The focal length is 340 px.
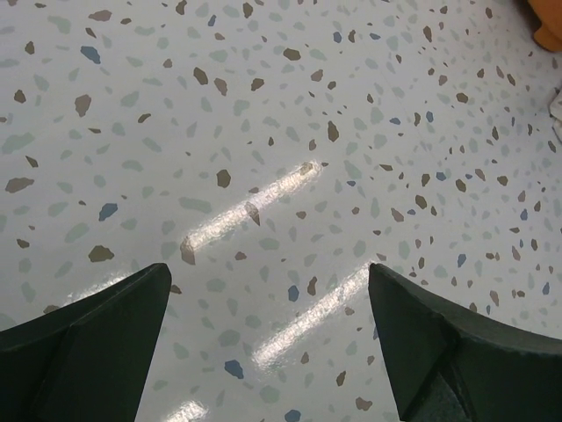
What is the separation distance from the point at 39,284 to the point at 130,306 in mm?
231

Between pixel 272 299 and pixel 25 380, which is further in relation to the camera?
pixel 272 299

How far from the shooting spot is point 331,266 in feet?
1.195

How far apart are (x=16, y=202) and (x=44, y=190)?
0.022 m

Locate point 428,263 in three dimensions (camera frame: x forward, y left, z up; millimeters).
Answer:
(405, -169, -59)

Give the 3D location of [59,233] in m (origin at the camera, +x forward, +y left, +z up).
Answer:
(0.290, 0.195, -0.017)

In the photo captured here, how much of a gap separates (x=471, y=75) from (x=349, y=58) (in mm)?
200

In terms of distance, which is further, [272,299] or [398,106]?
[398,106]

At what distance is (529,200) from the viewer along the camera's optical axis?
0.479 m

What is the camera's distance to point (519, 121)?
503mm

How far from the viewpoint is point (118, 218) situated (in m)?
0.307

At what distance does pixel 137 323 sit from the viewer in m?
0.114

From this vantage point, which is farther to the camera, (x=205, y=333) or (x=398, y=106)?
(x=398, y=106)

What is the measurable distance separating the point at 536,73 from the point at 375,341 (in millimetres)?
500

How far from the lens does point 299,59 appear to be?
1.311 ft

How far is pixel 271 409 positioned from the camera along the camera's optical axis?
318 millimetres

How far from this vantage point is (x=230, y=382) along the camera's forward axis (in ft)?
1.022

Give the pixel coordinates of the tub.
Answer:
(549, 31)
